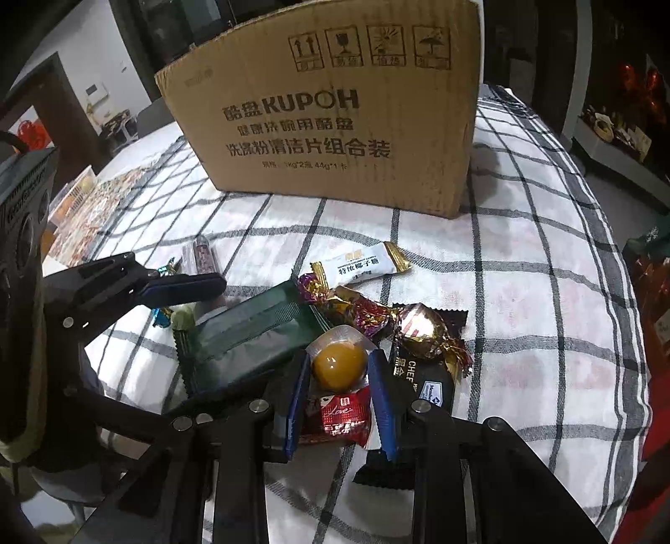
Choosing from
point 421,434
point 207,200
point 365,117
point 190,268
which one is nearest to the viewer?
point 421,434

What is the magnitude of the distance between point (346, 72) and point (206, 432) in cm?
16.8

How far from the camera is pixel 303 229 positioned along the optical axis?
188 millimetres

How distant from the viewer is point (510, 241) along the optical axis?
0.498 feet

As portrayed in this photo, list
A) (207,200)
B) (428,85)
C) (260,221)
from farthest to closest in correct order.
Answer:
(207,200) > (260,221) > (428,85)

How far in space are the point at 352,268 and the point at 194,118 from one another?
0.579 ft

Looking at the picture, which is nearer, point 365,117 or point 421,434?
point 421,434

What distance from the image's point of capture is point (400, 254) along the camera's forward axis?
0.16 meters

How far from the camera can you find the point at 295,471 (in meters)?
0.10

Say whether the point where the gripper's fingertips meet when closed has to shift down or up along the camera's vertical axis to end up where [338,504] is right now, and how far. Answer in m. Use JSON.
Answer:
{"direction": "down", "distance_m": 0.070}

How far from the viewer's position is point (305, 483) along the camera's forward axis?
101 mm

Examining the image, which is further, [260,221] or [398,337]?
[260,221]

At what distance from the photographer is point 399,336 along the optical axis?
4.44 inches

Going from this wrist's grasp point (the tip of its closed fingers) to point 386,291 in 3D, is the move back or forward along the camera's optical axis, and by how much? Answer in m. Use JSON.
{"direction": "forward", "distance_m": 0.021}

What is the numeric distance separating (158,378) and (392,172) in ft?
0.70

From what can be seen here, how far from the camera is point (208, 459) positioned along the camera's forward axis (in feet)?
0.20

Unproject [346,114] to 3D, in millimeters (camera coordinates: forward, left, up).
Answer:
(123, -4, 99)

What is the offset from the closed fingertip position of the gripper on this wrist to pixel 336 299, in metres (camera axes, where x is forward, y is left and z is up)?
(0.002, 0.002, 0.031)

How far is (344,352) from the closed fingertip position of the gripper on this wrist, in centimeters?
1.4

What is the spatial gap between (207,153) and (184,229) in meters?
0.08

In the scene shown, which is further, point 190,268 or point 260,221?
point 260,221

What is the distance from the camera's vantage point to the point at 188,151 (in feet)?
1.16

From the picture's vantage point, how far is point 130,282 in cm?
10.8

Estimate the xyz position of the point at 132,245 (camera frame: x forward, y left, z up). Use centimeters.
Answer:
(23.8, 25.4, 5.3)

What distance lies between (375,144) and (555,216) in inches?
6.47

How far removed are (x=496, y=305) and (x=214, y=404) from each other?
0.552 feet

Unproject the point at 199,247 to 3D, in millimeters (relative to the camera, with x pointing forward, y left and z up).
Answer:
(183, 111, 32)
